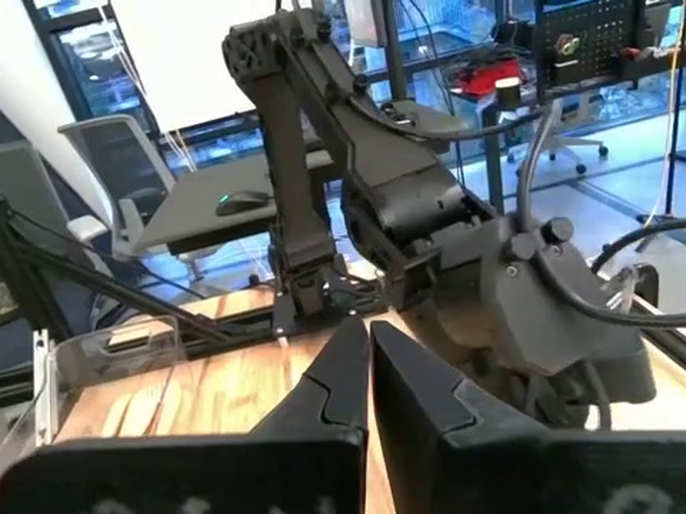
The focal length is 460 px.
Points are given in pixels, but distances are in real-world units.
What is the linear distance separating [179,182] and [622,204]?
2.478 meters

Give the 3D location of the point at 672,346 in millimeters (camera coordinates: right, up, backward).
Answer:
(346, -94, -489)

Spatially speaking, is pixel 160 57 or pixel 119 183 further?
pixel 160 57

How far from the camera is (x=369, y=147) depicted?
315 millimetres

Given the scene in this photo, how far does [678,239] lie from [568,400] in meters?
2.515

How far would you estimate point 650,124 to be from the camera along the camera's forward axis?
3795 mm

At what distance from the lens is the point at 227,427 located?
53.8 cm

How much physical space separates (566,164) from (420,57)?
130.4 centimetres

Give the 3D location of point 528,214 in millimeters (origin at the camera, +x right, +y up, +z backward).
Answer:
(90, 21, -226)

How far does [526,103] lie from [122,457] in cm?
246.7

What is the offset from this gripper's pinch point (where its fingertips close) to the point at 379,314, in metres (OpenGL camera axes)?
(0.045, -0.067, -0.573)

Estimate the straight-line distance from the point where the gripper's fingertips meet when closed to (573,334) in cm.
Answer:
15.5

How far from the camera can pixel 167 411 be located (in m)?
0.571

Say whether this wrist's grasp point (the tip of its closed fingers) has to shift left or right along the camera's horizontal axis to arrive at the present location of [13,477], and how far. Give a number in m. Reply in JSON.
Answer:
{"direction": "left", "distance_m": 0.033}

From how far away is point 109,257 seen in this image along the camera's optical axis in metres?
2.115

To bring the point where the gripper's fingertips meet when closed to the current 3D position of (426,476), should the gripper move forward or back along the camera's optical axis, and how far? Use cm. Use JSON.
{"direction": "back", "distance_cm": 4.3}

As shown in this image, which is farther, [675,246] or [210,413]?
[675,246]

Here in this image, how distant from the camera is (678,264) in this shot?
82.14 inches

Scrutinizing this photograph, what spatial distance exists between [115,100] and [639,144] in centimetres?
387.6

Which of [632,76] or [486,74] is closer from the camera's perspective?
[632,76]

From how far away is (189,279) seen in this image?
2.812 m

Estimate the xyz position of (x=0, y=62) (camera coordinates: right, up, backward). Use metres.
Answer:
(-2.138, 1.217, -2.808)

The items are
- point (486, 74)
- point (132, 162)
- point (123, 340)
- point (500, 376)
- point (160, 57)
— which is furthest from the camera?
point (160, 57)

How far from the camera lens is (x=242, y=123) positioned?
3.179 m

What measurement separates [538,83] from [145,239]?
189.9 centimetres

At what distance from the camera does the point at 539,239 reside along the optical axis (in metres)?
0.224

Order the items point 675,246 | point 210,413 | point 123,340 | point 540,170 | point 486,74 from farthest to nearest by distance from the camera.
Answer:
point 540,170 > point 486,74 > point 675,246 > point 123,340 > point 210,413
